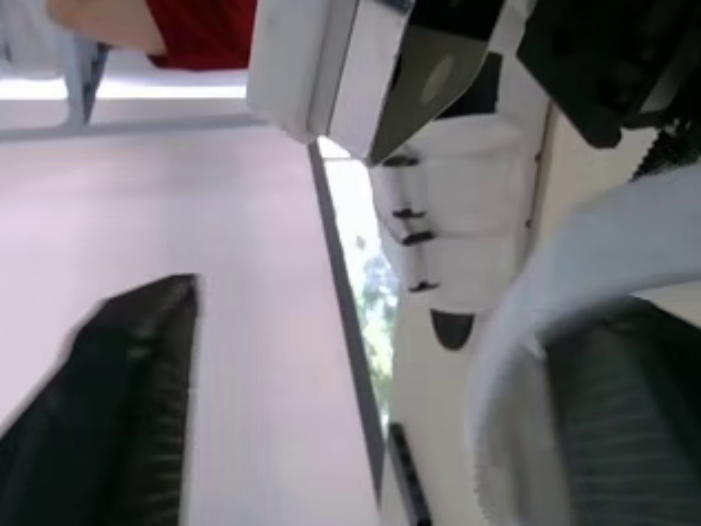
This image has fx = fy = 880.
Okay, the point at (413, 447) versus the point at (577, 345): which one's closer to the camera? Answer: the point at (577, 345)
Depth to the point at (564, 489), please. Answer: 8.7 cm
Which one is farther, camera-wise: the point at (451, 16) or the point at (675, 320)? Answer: the point at (451, 16)
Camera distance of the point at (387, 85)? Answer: 14.2 cm
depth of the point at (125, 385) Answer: 7.2 cm
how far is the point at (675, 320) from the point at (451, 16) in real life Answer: 8.0 cm
